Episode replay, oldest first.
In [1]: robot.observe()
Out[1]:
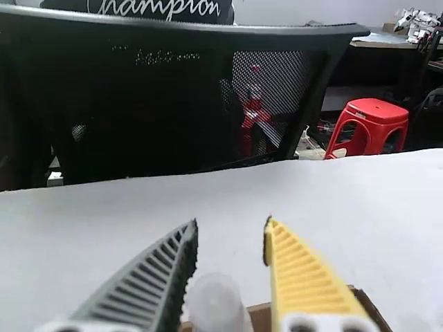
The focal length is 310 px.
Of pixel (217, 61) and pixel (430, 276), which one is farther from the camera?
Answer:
pixel (217, 61)
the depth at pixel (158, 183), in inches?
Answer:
16.4 inches
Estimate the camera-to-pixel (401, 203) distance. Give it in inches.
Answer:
15.7 inches
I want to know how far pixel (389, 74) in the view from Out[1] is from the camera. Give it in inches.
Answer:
85.5 inches
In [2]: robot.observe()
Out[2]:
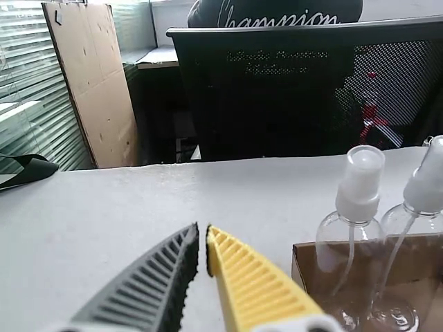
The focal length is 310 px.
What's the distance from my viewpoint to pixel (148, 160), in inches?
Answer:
84.5 inches
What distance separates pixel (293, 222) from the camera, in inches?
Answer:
15.7 inches
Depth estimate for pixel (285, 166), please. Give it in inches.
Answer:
20.5 inches
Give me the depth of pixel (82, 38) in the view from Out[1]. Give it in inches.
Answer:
16.3 inches
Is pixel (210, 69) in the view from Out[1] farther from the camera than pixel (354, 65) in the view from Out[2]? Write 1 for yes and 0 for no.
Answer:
0
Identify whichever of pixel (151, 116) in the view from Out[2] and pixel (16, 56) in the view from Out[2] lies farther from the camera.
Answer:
pixel (151, 116) in the view from Out[2]
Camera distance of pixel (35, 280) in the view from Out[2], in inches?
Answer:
14.0 inches
